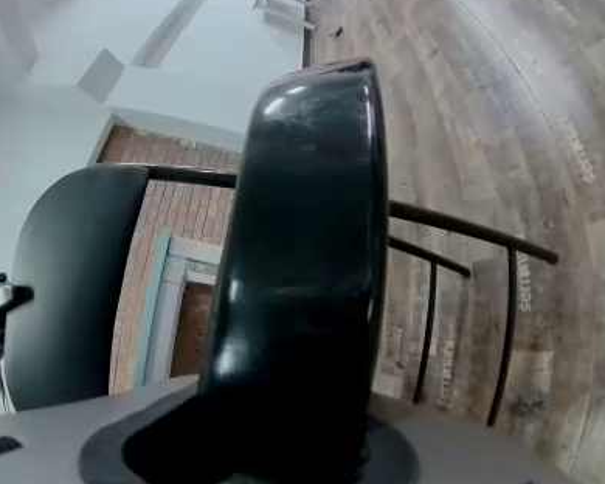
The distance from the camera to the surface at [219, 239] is 56.3 inches.
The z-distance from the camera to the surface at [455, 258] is 25.2 inches.
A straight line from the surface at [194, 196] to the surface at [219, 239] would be 13.3 inches long.
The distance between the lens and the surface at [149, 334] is 18.8 inches.
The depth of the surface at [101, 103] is 41.3 inches.
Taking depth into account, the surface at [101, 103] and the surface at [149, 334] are 61.3 inches apart.
